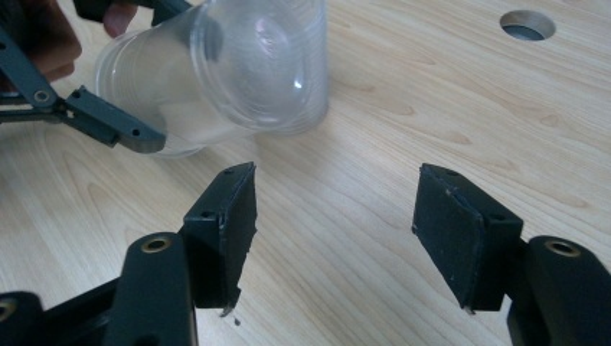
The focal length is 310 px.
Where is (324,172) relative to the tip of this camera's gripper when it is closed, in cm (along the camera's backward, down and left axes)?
(-12.9, -0.7, -0.7)

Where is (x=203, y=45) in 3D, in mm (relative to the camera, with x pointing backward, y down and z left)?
(-140, -57, 45)

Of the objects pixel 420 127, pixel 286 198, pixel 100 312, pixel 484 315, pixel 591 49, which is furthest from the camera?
pixel 591 49

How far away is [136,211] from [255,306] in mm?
119

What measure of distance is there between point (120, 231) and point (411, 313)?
207 mm

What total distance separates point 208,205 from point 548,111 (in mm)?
289

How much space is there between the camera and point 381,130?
257mm

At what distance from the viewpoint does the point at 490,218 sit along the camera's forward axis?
7.0cm

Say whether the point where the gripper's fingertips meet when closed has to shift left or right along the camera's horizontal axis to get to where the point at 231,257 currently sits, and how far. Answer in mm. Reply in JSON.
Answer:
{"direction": "left", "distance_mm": 27}

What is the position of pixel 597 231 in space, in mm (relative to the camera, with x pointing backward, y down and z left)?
(-201, 38, -189)

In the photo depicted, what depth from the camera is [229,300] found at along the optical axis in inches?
2.98

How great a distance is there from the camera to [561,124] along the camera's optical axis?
24.5cm

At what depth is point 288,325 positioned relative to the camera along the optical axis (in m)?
0.188

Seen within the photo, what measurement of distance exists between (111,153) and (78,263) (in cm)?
9.4

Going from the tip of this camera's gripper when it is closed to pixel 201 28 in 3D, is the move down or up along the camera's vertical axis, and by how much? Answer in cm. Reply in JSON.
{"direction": "up", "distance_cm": 7.1}

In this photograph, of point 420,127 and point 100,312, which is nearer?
point 100,312

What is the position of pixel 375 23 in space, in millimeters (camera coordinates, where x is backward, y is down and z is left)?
(-330, -157, -75)

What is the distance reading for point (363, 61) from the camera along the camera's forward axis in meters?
0.301

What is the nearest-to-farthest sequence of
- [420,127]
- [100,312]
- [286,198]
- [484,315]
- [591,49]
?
[100,312]
[484,315]
[286,198]
[420,127]
[591,49]

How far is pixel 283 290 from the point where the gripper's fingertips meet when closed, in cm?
11.2

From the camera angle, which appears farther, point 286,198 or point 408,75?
point 408,75

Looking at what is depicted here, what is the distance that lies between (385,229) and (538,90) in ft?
0.618

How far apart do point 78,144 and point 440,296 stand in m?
0.311

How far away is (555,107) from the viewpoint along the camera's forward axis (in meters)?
0.254

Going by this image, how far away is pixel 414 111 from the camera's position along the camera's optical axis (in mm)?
264

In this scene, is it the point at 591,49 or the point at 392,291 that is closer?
the point at 392,291

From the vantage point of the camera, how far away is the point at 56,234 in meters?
0.232
